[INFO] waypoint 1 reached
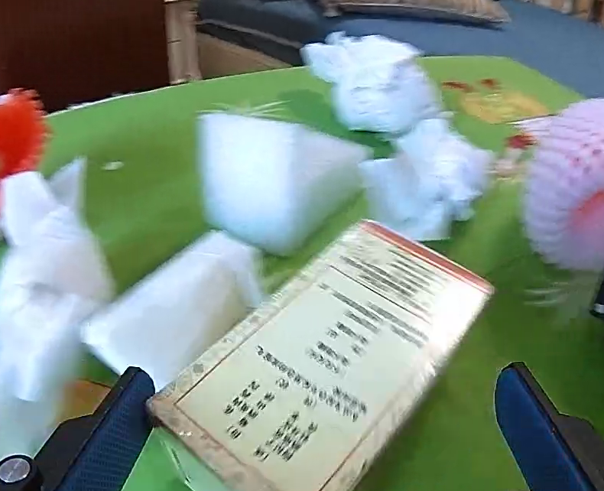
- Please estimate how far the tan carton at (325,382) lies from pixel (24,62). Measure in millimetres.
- 639 mm
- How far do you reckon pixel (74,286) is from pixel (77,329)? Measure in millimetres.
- 18 mm
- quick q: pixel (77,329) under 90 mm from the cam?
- Nope
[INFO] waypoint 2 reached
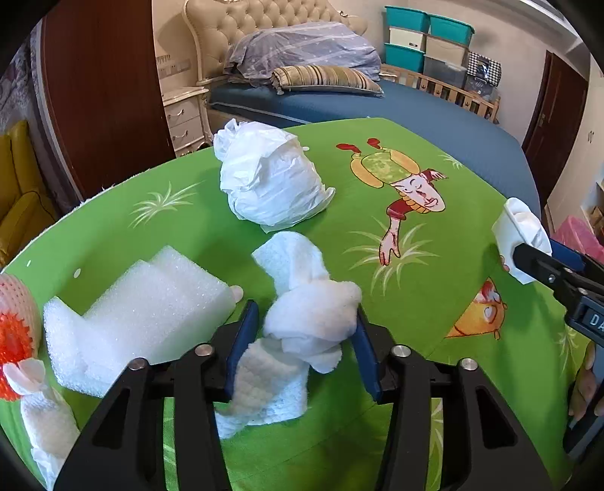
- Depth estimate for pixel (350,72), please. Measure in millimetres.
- 945 mm
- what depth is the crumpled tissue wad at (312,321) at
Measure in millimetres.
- 90 mm
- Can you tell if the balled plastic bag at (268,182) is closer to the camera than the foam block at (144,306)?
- Nope
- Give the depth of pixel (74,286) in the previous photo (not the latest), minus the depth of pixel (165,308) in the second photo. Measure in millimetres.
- 68 mm
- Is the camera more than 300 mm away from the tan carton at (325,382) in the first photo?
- Nope
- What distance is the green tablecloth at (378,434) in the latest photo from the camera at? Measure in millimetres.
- 84 mm
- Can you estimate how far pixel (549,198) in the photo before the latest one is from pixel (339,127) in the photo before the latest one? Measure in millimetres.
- 190 mm
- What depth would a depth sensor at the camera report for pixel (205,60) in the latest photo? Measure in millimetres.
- 1123 mm
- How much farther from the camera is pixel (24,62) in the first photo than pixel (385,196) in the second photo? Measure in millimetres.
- 329 mm
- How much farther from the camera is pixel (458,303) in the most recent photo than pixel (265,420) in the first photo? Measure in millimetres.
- 27 mm
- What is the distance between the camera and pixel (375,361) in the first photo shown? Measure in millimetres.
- 120 mm
